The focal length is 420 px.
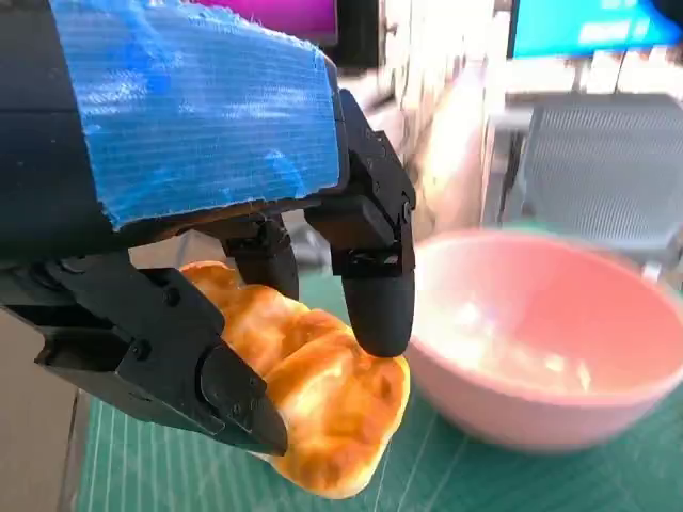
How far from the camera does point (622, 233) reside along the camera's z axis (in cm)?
104.4

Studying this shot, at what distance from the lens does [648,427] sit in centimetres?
30.3

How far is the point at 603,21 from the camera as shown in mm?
1070

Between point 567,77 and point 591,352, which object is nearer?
point 591,352

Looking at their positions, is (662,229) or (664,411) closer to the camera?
(664,411)

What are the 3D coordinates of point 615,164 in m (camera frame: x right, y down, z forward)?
(0.657, -0.224, 0.990)

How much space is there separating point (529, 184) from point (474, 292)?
0.83m

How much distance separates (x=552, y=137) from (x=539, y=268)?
798mm

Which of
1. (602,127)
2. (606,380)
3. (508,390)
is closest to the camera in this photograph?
(508,390)

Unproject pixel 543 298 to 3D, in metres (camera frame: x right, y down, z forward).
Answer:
(0.176, 0.034, 0.361)

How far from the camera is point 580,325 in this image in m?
0.34

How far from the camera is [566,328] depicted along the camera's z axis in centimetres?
34.5

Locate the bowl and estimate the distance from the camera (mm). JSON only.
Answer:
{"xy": [554, 353], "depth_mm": 346}

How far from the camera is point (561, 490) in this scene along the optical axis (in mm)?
265

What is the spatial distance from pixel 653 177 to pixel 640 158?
56 millimetres

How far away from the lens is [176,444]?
30.4 cm

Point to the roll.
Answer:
[320, 400]

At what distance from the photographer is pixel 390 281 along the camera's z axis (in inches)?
4.79

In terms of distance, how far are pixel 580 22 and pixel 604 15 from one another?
0.187 feet
